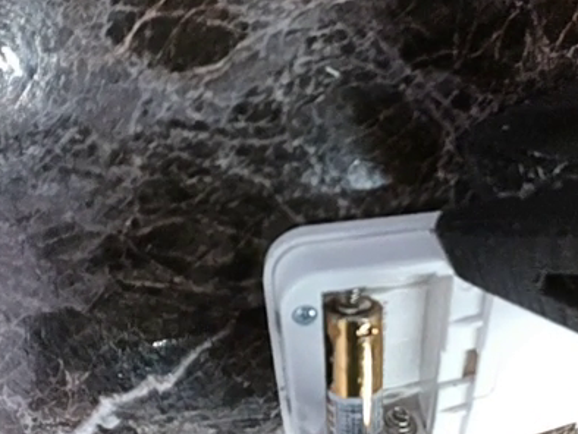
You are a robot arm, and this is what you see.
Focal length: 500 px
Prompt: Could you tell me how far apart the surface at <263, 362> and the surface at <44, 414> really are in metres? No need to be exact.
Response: Approximately 0.05m

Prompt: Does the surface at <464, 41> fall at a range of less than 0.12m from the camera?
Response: Yep

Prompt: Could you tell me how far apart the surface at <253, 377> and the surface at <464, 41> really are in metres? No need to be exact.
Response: Approximately 0.07m

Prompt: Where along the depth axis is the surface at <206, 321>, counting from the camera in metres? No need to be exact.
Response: Approximately 0.09m

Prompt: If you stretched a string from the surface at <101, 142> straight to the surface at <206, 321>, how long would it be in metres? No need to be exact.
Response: Approximately 0.04m

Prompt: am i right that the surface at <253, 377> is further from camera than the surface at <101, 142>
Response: Yep

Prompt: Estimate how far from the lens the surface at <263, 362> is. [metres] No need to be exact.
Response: Approximately 0.10m

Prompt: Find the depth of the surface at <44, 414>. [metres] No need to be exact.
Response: Approximately 0.10m

